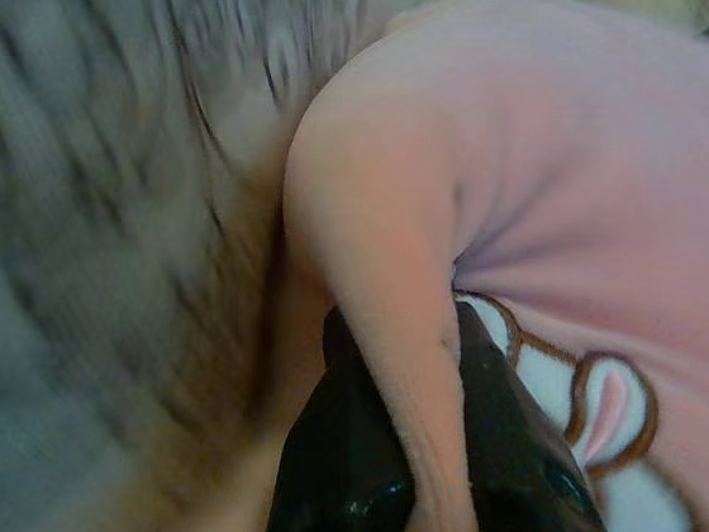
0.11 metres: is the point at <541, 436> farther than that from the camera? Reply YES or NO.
NO.
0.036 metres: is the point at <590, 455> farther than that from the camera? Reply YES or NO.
YES.
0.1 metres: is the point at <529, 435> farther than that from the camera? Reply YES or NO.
NO.
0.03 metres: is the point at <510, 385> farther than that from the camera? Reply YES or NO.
YES.
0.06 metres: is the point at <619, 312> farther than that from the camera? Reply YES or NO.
YES.
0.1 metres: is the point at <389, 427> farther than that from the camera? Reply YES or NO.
NO.
